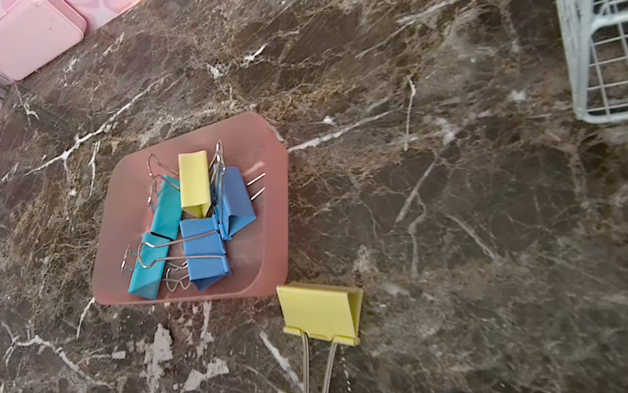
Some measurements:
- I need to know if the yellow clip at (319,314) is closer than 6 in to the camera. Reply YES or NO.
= NO
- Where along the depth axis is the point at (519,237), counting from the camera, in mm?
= 264
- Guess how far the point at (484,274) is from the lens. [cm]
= 26.6
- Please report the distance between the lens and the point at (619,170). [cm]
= 25.5
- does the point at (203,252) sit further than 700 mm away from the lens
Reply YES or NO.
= NO
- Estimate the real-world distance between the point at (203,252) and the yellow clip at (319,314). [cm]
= 11.1
